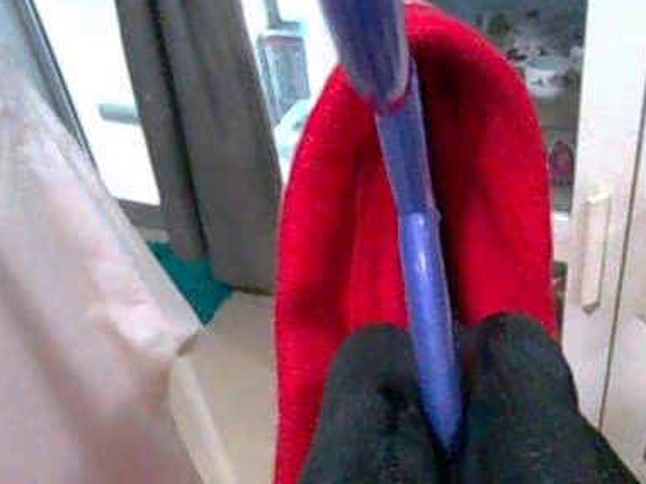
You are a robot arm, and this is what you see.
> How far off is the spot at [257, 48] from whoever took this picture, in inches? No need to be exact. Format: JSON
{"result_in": 48}
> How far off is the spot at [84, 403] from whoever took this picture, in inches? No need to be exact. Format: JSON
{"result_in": 18}
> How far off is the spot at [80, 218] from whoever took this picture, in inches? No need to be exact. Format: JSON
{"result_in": 19}
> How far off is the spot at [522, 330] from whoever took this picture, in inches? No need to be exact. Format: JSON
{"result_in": 3}
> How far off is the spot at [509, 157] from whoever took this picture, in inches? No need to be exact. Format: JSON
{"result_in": 5}
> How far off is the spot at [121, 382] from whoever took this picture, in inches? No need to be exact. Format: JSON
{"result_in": 19}
